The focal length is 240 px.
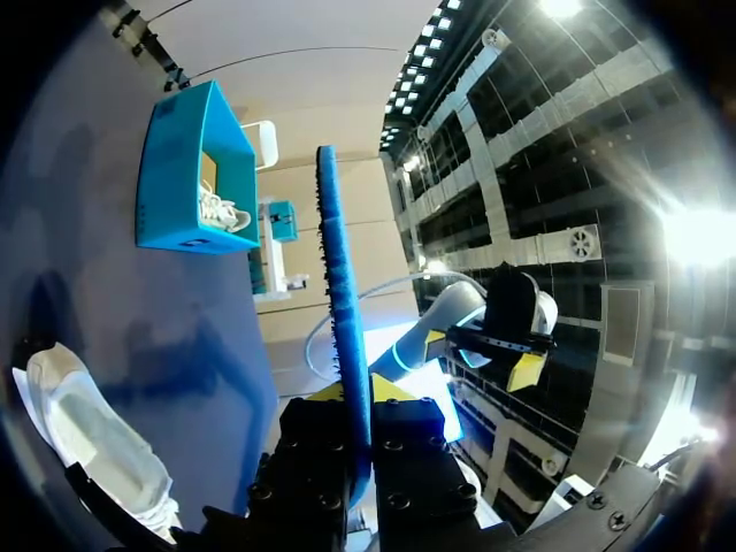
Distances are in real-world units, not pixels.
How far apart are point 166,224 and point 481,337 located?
0.473 m

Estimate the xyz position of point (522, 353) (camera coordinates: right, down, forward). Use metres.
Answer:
(0.175, 0.080, 0.221)

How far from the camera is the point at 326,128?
2.176 m

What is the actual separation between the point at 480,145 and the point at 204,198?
5.370 meters

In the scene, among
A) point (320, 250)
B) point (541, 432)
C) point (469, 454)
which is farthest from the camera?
point (469, 454)

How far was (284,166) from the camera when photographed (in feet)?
8.326

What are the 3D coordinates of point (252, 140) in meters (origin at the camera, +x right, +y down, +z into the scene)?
(-0.969, -1.213, 1.673)

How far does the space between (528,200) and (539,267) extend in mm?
1265

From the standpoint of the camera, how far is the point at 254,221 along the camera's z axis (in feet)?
2.083

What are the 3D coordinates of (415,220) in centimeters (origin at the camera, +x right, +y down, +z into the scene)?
(150.5, -184.1, 699.4)

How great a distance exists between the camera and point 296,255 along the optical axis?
2.315 meters

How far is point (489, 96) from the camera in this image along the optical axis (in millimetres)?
3377

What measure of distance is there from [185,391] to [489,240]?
5393 mm

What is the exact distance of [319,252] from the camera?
235.8cm

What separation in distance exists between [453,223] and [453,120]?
8.688 feet

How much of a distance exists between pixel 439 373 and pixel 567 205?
11.764ft

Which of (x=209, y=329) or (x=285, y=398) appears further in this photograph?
(x=285, y=398)

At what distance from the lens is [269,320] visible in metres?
2.150

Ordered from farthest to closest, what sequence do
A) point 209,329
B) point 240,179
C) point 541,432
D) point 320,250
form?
point 541,432
point 320,250
point 240,179
point 209,329

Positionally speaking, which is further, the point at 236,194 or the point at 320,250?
the point at 320,250

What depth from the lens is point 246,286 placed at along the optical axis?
2.857 feet

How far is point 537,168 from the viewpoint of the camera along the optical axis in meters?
3.176
